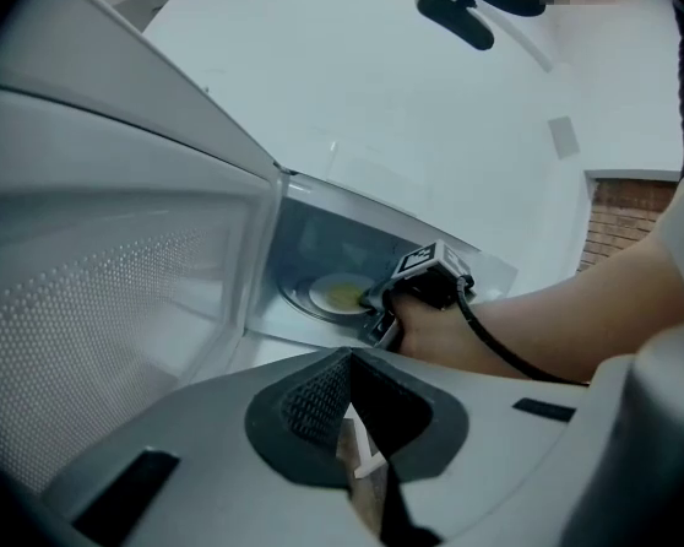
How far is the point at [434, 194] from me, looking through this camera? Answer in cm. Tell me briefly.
The point at [434, 194] is at a depth of 54.4cm.
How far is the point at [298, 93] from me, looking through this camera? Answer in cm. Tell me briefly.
The point at [298, 93] is at a depth of 41.5cm.
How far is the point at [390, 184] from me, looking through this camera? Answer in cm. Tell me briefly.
The point at [390, 184] is at a depth of 51.6cm.
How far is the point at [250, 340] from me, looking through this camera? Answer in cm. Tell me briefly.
The point at [250, 340] is at a depth of 25.8cm.
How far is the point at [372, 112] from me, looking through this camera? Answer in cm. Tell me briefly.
The point at [372, 112] is at a depth of 45.1cm.
